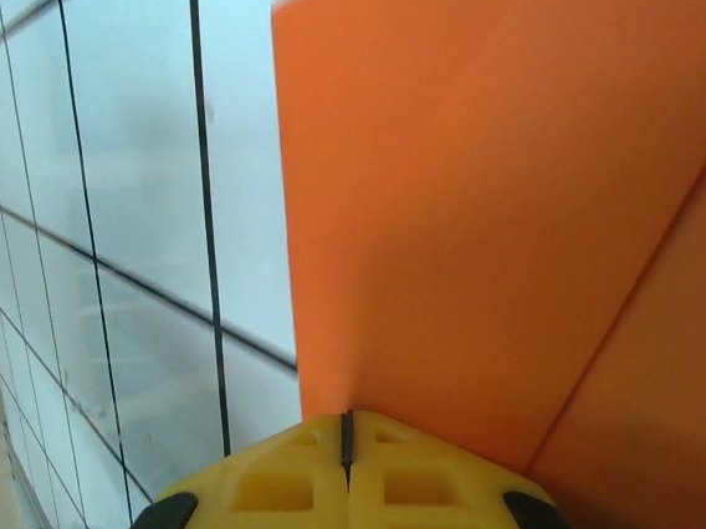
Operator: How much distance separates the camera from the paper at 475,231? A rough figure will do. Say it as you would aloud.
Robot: seven centimetres
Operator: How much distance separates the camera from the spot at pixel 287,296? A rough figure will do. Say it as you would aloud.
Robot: eleven centimetres
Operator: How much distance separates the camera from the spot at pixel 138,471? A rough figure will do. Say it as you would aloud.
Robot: twenty-one centimetres
